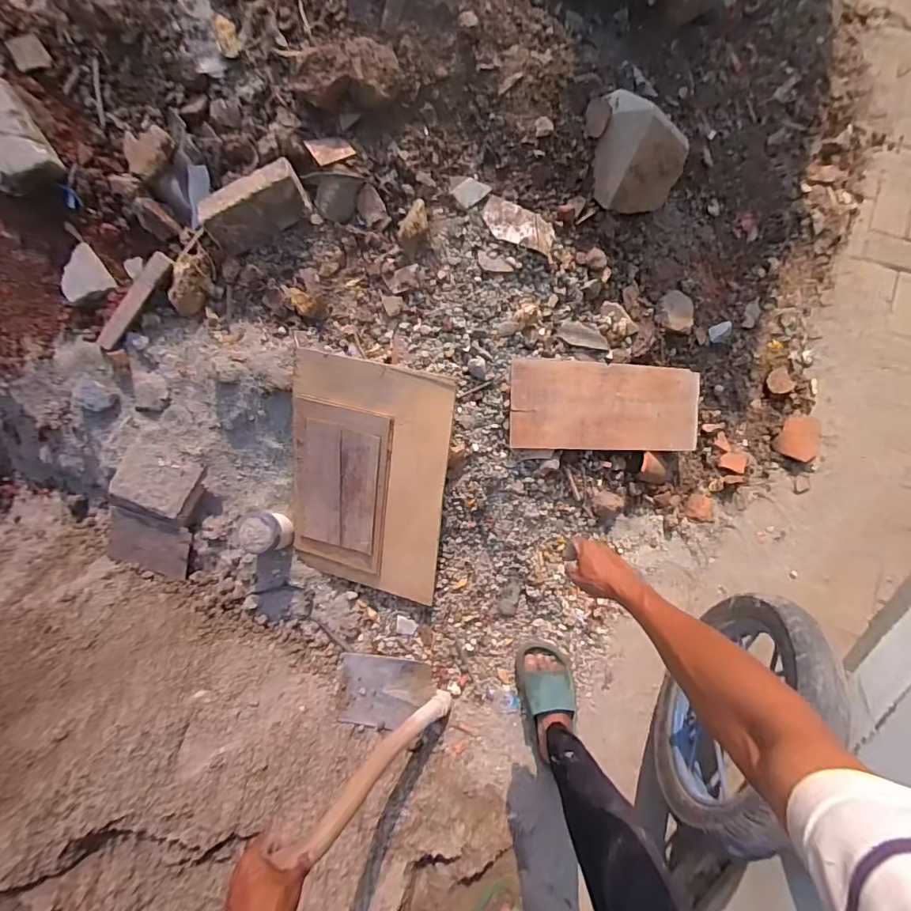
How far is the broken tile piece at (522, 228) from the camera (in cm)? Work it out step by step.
Endpoints: (481, 211), (554, 242)
Real span ≈ 17.6 cm
Span in pixels = √((554 - 481)² + (242 - 211)²) = 79 px
Focal length ≈ 470 px
Distance = focal length · real span / span in pixels = 470 · 17.6 / 79 = 104.7 cm
